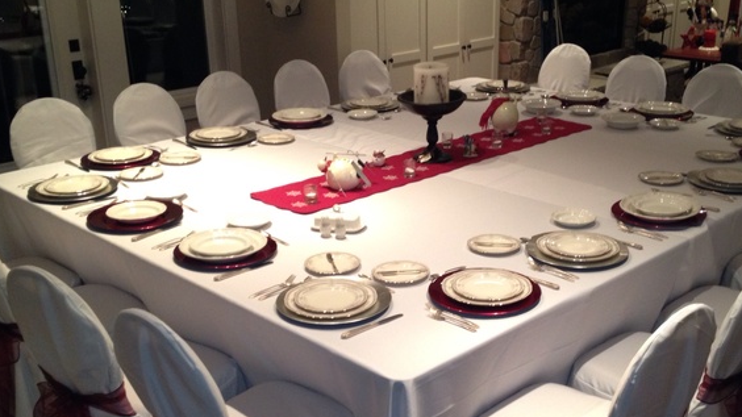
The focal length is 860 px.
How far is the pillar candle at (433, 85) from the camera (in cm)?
281.1
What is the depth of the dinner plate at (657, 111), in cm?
361.9
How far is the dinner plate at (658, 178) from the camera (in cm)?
279.9
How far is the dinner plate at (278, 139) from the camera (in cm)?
334.8
